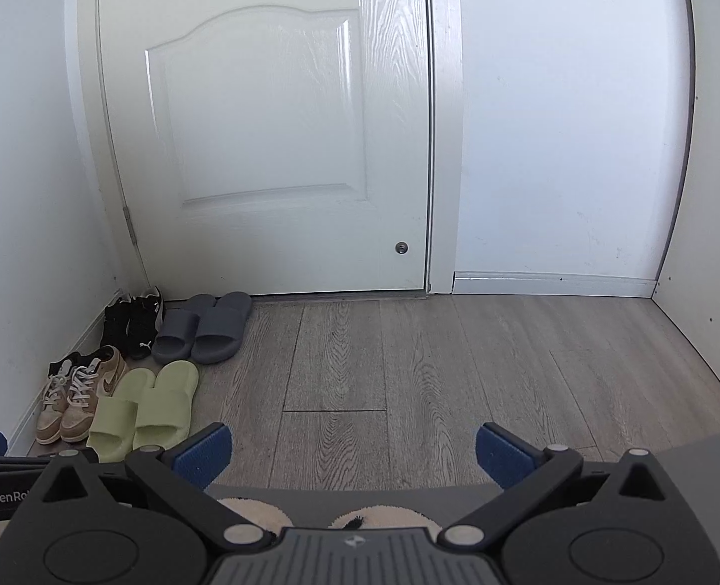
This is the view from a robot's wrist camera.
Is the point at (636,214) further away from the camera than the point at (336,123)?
Yes.

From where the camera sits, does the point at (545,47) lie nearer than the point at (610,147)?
Yes.

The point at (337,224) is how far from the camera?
About 88.1 cm from the camera.

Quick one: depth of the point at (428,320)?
That's 92.6 cm.

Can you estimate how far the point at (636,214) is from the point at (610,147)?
Approximately 25.7 cm.

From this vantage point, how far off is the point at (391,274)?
Its depth is about 95.9 cm.

